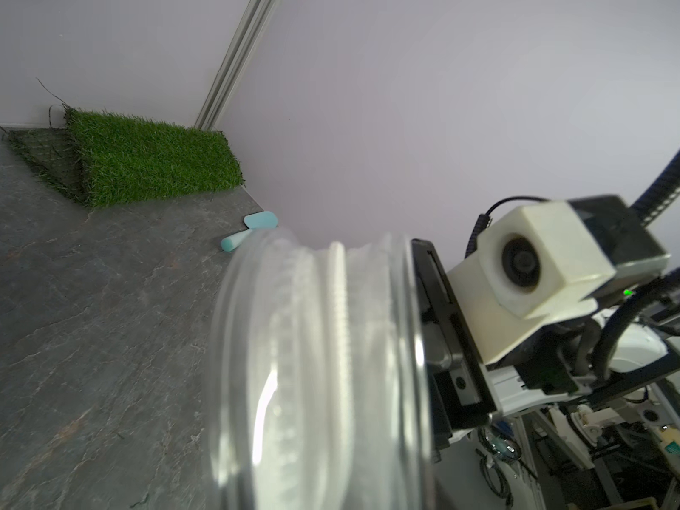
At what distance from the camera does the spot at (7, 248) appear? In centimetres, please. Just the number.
32.6
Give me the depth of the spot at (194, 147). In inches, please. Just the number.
24.8
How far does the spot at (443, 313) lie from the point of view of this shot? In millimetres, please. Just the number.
143
